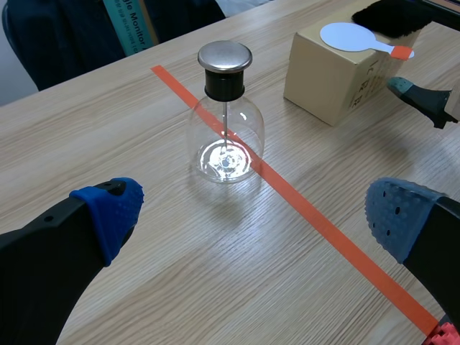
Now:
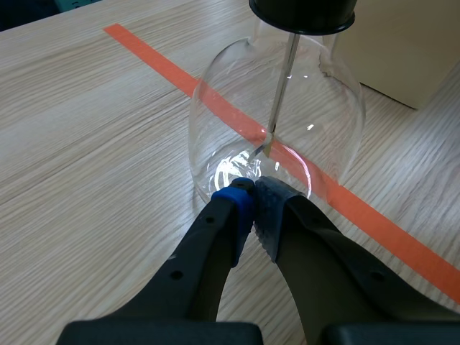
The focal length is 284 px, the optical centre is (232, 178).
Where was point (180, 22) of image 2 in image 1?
[197, 64]
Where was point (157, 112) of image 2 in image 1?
[177, 122]
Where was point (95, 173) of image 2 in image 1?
[143, 153]
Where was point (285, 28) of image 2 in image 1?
[216, 100]
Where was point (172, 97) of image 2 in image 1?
[186, 113]
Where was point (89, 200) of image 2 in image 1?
[139, 166]
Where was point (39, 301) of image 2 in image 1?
hidden
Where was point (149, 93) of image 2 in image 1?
[174, 111]
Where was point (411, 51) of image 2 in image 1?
[322, 92]
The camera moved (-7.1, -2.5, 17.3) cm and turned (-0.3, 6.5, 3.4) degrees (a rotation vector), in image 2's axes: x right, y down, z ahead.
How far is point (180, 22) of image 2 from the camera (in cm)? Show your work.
Same point in image 1: (197, 64)
Lens distortion: small
With the camera's turn undone = (197, 64) rotated by (0.3, -6.5, -3.4) degrees = (157, 63)
Disparity in y = 63 - 22 = 41 px
Pixels from centre = 63 - 178 = -115 px
Depth = (focal length × move down - pixels from centre × move ahead) / disparity = (284 × (-2.5) - (-115) × 17.3) / 41 = (-710 - (-1989.5)) / 41 = 1279.5 / 41 = 31.2 cm
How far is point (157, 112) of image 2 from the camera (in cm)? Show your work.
Same point in image 1: (177, 122)
Lens distortion: small
With the camera's turn undone = (177, 122) rotated by (0.3, -6.5, -3.4) degrees = (139, 123)
Disparity in x = 139 - 157 = -18 px
Pixels from centre = 139 - 232 = -93 px
Depth = (focal length × move right - pixels from centre × move ahead) / disparity = (284 × (-7.1) - (-93) × 17.3) / (-18) = (-2016.4 - (-1608.9)) / (-18) = -407.5 / (-18) = 22.6 cm
